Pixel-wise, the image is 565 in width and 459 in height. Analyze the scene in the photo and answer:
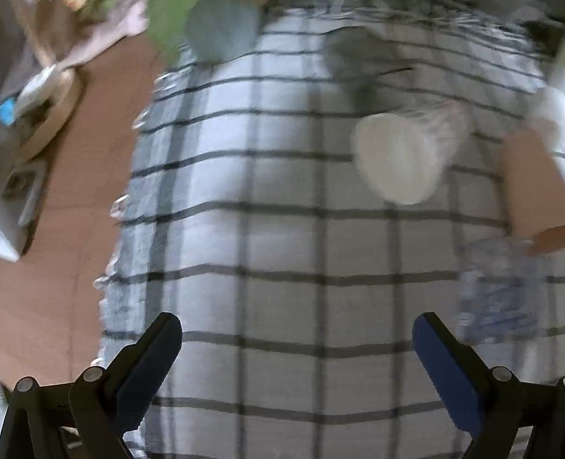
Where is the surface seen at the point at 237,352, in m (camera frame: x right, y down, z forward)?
(-0.035, 0.092, 0.197)

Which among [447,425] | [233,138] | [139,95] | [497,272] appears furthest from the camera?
[139,95]

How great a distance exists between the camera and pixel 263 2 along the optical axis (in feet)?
0.80

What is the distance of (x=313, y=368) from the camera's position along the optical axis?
0.19 meters

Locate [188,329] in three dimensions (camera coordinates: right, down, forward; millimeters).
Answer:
(-74, 78, 206)

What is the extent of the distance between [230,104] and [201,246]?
0.15 m

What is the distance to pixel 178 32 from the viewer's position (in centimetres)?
17.3

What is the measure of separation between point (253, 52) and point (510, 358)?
431 mm

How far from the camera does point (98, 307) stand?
0.22 metres

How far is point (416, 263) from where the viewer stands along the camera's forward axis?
0.677 feet

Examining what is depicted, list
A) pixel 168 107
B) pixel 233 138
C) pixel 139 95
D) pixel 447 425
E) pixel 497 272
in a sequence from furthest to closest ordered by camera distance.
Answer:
pixel 139 95, pixel 168 107, pixel 233 138, pixel 497 272, pixel 447 425

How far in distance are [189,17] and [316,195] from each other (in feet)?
0.76

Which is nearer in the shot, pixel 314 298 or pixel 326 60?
pixel 314 298

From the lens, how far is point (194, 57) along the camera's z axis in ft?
0.99

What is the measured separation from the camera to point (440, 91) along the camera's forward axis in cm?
26.4

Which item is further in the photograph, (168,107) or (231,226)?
(168,107)

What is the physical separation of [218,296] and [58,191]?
0.871 ft

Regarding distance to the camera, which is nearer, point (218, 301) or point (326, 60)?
point (218, 301)

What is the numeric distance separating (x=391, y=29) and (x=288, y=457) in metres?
0.50

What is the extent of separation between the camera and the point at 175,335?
97 millimetres

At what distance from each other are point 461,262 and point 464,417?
17.9 cm

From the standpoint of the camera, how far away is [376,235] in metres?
0.22

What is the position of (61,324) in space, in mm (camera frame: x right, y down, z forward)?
(-235, 97, 220)
